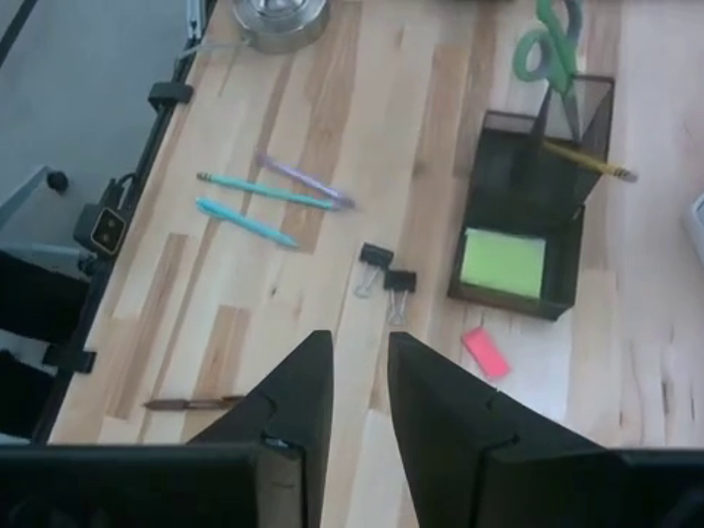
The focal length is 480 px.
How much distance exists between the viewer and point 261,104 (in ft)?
1.97

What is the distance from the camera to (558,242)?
1.607 ft

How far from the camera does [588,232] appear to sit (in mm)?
504

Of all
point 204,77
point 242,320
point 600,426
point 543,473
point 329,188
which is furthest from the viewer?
point 204,77

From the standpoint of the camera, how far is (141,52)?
182.5 cm

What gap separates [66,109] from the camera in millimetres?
1759

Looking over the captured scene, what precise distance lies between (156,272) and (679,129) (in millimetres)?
596

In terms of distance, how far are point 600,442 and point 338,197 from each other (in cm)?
34.8

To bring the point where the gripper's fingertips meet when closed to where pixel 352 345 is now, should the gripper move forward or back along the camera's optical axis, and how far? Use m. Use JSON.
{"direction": "forward", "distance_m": 0.372}

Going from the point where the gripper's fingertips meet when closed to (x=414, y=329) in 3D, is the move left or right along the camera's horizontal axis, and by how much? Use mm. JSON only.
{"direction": "right", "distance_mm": 60}

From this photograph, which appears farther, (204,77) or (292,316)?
(204,77)

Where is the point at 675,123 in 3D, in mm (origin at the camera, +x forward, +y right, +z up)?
(540, 348, 151)

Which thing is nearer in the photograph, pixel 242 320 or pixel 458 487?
pixel 458 487

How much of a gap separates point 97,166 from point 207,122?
50.65 inches

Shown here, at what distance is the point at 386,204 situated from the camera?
0.53 meters

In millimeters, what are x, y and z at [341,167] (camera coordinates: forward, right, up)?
(556, -14, 112)

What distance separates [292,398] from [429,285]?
43.5 cm

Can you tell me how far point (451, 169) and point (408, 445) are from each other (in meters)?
0.48

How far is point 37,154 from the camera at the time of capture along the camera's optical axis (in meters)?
1.69

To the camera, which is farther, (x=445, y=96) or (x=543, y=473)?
(x=445, y=96)

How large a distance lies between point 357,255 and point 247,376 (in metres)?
0.17

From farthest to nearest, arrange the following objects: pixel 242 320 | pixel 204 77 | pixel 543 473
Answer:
1. pixel 204 77
2. pixel 242 320
3. pixel 543 473

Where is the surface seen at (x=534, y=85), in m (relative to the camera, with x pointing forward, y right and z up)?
(0.575, 0.213, 0.209)

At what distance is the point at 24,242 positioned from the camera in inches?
57.17

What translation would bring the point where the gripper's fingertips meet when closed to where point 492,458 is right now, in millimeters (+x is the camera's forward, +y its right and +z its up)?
(-51, 15, -4)

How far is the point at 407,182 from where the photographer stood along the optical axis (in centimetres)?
54.2

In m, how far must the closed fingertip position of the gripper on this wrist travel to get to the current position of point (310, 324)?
0.39
